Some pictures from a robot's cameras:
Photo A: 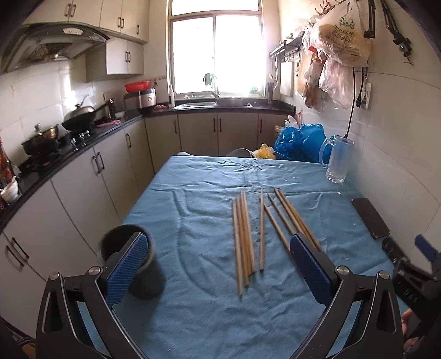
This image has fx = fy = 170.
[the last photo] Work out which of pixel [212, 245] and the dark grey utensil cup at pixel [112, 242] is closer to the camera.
the dark grey utensil cup at pixel [112, 242]
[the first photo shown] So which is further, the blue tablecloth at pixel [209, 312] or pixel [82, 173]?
pixel [82, 173]
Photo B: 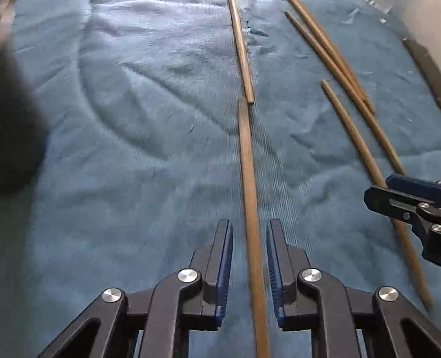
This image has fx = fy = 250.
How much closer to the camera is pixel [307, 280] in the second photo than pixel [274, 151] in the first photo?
85.7 centimetres
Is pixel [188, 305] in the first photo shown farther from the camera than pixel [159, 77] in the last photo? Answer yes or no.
yes
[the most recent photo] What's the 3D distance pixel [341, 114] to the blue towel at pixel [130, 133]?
17.5 centimetres
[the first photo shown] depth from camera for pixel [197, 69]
171.1 centimetres
